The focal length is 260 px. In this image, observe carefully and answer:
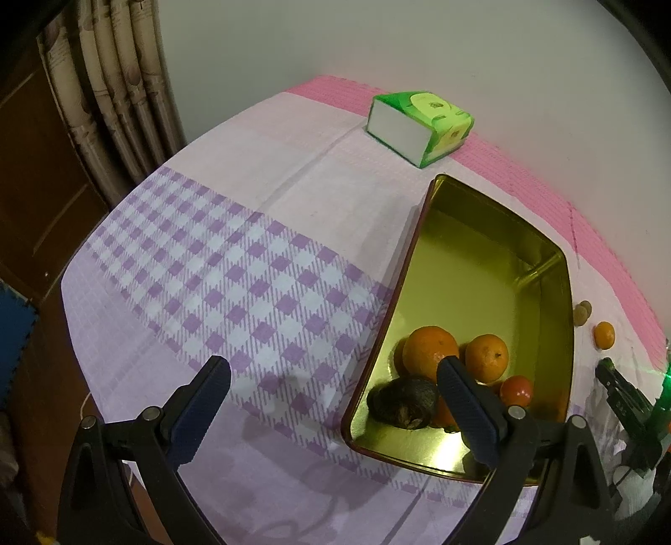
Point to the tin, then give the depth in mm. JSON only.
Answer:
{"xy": [545, 268], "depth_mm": 220}

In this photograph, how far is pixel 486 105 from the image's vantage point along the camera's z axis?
1.012ft

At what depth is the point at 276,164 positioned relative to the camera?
256mm

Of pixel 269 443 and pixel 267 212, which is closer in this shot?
pixel 269 443

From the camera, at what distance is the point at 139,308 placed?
17.1 centimetres

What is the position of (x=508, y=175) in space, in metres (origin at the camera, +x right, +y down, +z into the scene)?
(0.280, -0.179, 0.319)

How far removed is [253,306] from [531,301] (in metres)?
0.272

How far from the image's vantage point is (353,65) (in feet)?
1.215

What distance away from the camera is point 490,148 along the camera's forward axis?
350 mm

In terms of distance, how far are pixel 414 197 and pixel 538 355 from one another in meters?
0.212

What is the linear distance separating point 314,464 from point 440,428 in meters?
0.091

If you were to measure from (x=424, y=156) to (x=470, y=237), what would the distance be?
0.114 meters

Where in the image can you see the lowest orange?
(444, 413)

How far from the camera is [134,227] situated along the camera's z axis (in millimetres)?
204

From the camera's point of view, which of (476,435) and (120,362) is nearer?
(476,435)

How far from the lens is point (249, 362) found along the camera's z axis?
166mm

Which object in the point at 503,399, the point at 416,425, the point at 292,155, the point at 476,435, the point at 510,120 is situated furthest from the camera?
the point at 510,120

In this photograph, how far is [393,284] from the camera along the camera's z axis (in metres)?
0.208

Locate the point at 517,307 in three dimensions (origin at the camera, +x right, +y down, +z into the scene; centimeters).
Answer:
(18.3, 2.1, 21.1)
